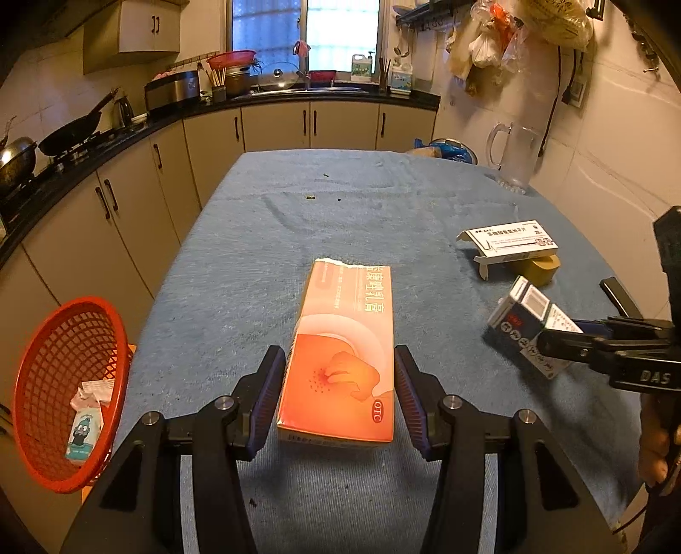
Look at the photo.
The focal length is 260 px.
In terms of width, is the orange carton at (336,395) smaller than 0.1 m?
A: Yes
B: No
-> A
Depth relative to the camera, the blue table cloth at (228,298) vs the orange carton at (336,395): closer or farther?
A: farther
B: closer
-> A
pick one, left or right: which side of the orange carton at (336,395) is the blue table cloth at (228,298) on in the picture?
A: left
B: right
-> A
